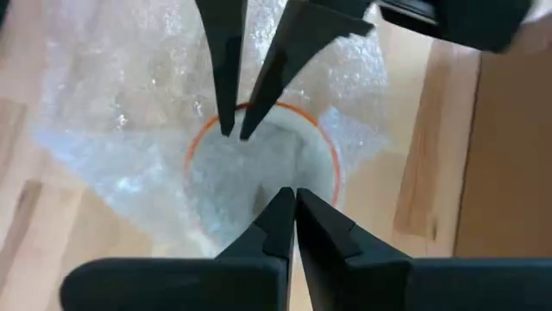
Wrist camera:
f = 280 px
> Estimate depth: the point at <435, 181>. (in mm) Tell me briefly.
265 millimetres from the camera.
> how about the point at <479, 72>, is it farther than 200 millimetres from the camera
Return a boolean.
true
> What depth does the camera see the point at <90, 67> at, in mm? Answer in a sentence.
I'd estimate 239 millimetres.
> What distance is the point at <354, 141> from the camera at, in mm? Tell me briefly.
Somewhere near 260 millimetres.
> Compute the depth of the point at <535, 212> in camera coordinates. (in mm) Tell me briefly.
Somewhere near 205 millimetres.
